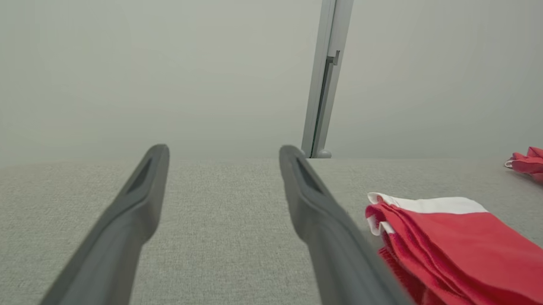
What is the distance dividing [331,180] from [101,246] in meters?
0.39

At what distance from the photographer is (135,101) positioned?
2.235ft

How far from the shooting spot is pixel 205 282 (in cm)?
24.9

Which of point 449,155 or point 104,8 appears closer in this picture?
point 104,8

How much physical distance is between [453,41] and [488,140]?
13.09 inches

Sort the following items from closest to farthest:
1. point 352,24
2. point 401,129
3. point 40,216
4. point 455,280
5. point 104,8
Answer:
1. point 455,280
2. point 40,216
3. point 104,8
4. point 352,24
5. point 401,129

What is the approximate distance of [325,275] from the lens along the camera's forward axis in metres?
0.07

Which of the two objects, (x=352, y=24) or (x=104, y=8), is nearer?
(x=104, y=8)

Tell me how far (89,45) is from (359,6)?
0.63 meters

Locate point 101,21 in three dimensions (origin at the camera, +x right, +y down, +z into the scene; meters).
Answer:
(-0.377, -0.293, 0.585)

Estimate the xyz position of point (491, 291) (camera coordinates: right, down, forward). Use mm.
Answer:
(135, 86, 199)

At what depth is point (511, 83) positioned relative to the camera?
0.82 m

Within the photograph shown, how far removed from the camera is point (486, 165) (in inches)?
21.16

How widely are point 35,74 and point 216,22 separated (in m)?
0.45

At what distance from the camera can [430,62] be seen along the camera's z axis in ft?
2.49

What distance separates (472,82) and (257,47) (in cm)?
56.5

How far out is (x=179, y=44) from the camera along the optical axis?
2.093 ft

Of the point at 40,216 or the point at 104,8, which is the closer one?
the point at 40,216

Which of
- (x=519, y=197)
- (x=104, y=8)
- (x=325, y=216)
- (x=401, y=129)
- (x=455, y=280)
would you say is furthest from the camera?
(x=401, y=129)

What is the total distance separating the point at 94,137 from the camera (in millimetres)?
707

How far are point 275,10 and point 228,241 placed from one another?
537mm

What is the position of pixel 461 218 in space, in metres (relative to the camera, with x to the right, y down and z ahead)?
(0.176, 0.061, 0.296)

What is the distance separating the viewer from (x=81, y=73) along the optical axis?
62.8 centimetres
